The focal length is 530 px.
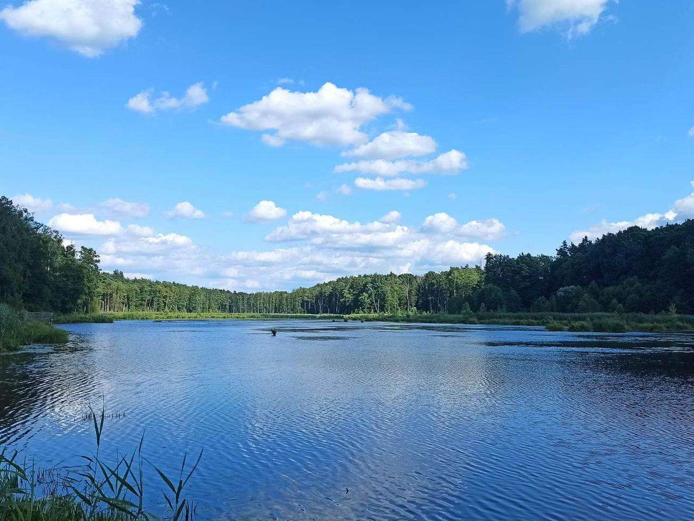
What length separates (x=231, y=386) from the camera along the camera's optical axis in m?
26.1

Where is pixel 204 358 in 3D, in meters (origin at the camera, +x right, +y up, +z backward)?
(-10.83, -7.45, -39.97)

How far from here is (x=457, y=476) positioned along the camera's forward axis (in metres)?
12.6

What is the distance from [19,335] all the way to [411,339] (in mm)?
39898

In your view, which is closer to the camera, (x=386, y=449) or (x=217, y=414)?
(x=386, y=449)

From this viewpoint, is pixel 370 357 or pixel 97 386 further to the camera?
pixel 370 357

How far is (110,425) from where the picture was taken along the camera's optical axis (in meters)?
17.2

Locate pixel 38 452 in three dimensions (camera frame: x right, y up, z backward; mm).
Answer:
(-8148, -5058, -13859)

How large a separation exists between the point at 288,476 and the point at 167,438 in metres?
5.13

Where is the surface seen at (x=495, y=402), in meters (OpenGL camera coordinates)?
(6.23, -5.96, -21.98)

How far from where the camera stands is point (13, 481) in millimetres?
8508

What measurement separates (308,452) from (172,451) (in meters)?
3.71

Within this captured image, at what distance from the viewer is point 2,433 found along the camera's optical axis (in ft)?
50.9

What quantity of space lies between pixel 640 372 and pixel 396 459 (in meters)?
23.0

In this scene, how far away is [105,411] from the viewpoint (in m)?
19.2

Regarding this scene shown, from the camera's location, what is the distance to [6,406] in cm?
1945

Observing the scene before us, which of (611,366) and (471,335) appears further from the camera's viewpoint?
(471,335)

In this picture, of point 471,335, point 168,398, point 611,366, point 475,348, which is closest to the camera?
point 168,398

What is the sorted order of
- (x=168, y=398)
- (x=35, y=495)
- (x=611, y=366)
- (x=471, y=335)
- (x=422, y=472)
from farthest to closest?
(x=471, y=335), (x=611, y=366), (x=168, y=398), (x=422, y=472), (x=35, y=495)

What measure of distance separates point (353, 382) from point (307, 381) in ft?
8.07

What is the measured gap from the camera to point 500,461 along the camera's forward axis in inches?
542

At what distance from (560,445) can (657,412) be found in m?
6.99

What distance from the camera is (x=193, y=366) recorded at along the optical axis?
34.6m
